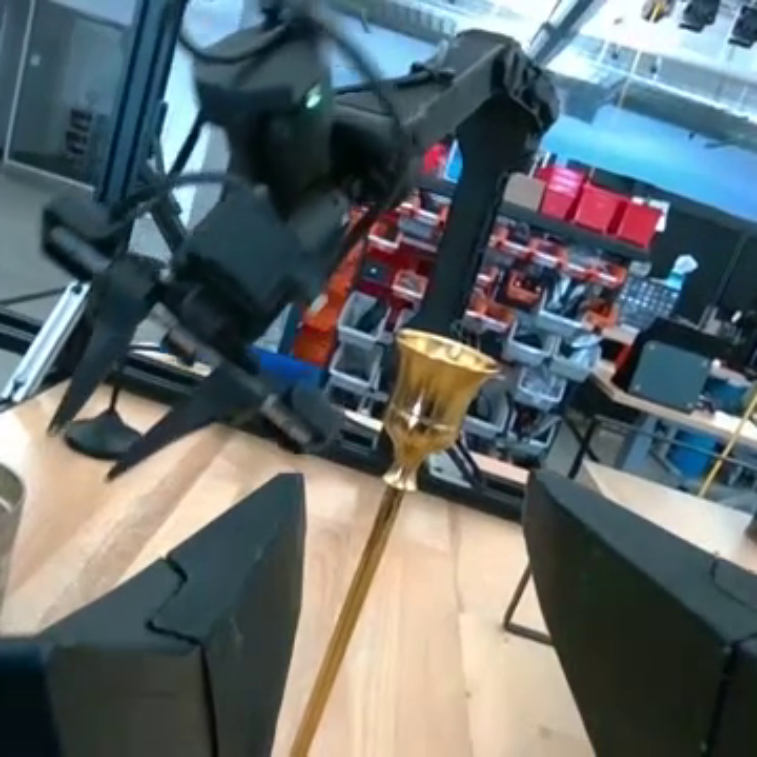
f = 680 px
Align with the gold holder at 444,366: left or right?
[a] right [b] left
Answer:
a
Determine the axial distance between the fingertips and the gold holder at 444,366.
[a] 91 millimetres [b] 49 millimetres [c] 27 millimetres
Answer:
a
